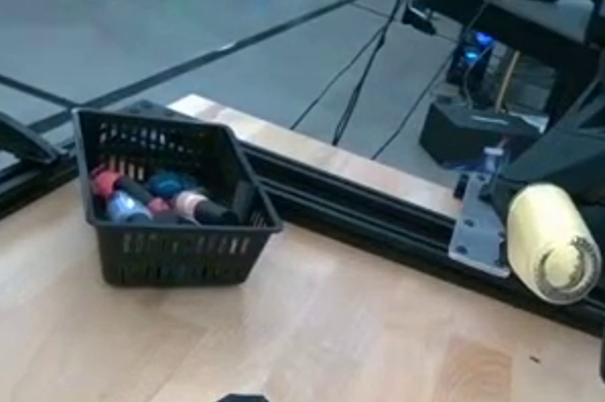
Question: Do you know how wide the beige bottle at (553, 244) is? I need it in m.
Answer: Best guess: 0.021 meters.

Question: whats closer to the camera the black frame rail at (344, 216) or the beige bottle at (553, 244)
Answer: The beige bottle is closest.

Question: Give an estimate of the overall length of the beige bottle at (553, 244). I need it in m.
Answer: 0.033 meters end to end.

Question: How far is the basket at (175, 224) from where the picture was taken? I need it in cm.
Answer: 41.4 centimeters, roughly.

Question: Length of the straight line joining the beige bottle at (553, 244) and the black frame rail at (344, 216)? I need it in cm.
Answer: Close to 37.5 centimeters.

